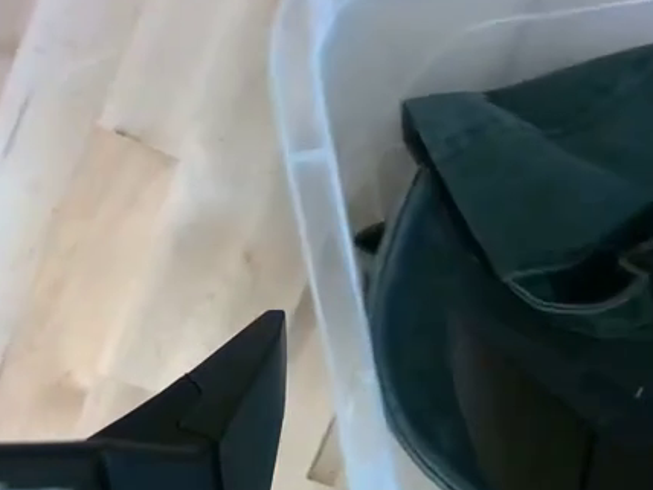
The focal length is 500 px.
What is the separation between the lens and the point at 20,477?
36 mm

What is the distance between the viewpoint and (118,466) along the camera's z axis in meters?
0.038

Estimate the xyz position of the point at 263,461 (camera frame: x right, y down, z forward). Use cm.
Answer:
(-1.1, 3.6, 8.2)

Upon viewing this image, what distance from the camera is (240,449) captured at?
7.0 cm

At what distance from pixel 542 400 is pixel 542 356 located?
1.5cm

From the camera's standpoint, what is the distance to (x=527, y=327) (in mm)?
198

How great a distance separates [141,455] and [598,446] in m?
0.050

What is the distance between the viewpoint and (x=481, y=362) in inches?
3.47

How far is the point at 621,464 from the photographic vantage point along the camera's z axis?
0.053 meters

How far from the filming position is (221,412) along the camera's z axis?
6.4cm

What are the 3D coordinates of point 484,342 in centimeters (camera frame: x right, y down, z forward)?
(2.8, 1.7, 8.7)

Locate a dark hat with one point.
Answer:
(575, 284)

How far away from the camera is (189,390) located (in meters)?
0.069
